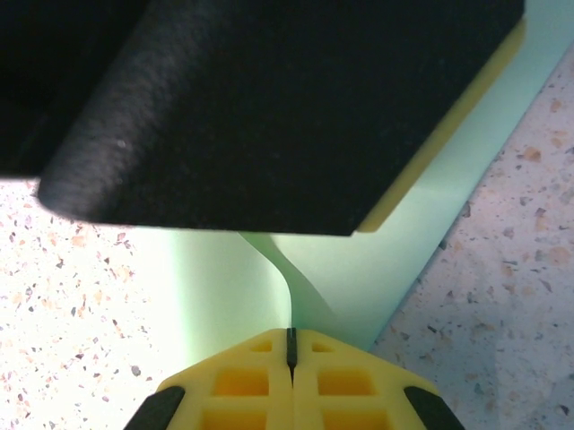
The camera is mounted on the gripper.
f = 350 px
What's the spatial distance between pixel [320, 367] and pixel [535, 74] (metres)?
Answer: Around 0.084m.
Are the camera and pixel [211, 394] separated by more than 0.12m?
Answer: Nope.
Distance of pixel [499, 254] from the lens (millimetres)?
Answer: Around 85mm.
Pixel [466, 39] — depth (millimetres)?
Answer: Around 42mm.
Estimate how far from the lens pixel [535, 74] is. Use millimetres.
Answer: Around 83mm.
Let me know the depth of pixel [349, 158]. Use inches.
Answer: Around 1.6in.
